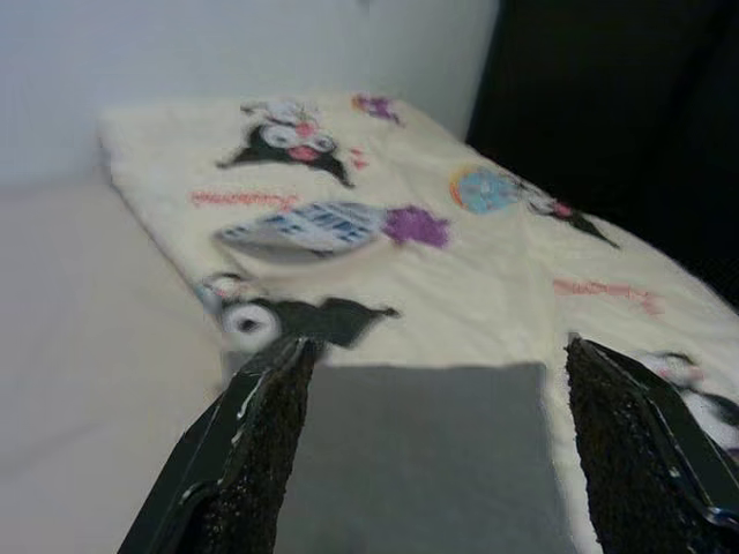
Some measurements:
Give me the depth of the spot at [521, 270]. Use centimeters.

That's 65.5 cm.

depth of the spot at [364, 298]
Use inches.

Its depth is about 22.0 in.

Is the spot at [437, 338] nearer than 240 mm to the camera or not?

no

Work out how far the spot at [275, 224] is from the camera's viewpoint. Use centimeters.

Roughly 64.4 cm from the viewpoint.

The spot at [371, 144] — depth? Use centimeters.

Somewhere near 87.6 cm.

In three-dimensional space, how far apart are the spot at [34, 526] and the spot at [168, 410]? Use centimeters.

Roughly 12.9 cm in a straight line.

